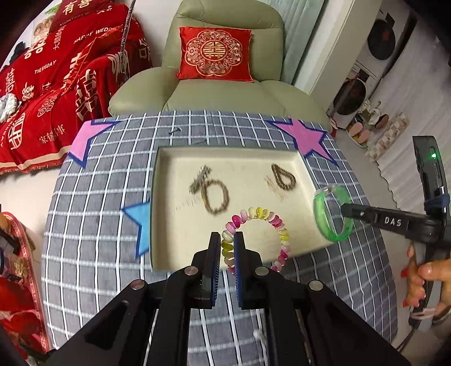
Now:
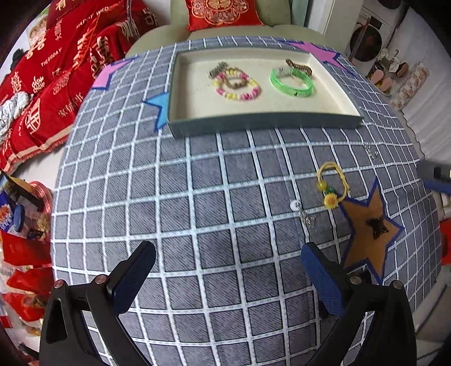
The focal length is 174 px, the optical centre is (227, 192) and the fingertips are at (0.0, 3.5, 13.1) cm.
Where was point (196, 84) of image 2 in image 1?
[176, 197]
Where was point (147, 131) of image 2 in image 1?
[129, 255]
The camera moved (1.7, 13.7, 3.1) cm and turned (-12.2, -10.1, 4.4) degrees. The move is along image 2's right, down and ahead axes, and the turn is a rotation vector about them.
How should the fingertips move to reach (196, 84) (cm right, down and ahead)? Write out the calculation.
In image 1: (176, 197)
Lens distortion: too large to triangulate
Depth by eye ≈ 24.4 cm
Right of the camera ≈ -5.0 cm
Down from the camera ≈ -17.8 cm
From the fingertips = (right, down, depth) - fingertips = (-5.0, -17.8, 24.4) - (0.0, 3.5, 13.1) = (-5.0, -21.3, 11.3) cm
If I closed now, would that point be between the fingertips? no
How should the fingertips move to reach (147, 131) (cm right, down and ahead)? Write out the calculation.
In image 1: (129, 255)
Lens distortion: too large to triangulate
Depth by eye ≈ 21.6 cm
Right of the camera ≈ -11.2 cm
Down from the camera ≈ -8.6 cm
From the fingertips = (right, down, depth) - fingertips = (-11.2, -8.6, 21.6) - (0.0, 3.5, 13.1) = (-11.2, -12.1, 8.5) cm
If I closed now, would that point be between the fingertips? no
